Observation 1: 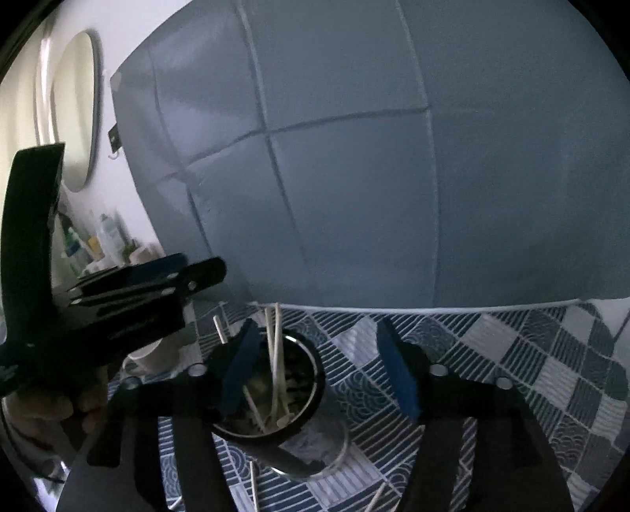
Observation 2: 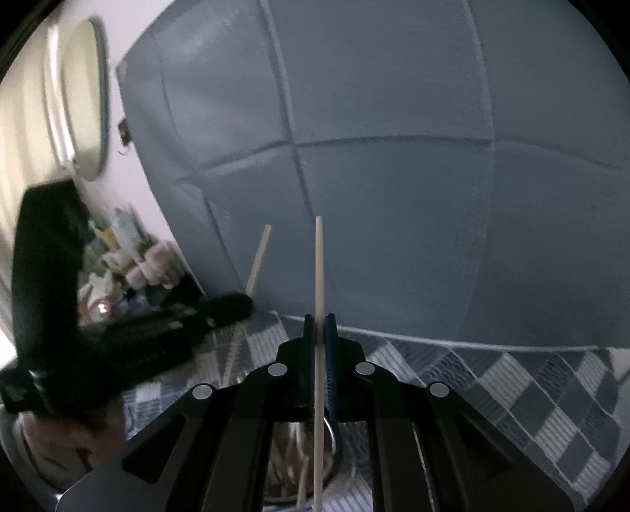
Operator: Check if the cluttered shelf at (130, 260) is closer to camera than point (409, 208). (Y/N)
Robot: N
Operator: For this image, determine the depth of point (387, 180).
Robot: Approximately 23.1 centimeters.
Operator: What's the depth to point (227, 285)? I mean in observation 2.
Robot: I'd estimate 51.3 centimeters.
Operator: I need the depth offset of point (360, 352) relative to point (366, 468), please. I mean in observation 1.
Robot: Depth difference is 15.2 centimeters.
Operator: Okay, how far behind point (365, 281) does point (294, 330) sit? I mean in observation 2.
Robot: 11.7 centimeters.
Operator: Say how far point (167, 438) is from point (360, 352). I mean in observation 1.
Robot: About 34.2 centimeters.
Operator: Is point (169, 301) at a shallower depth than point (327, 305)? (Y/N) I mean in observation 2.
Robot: N
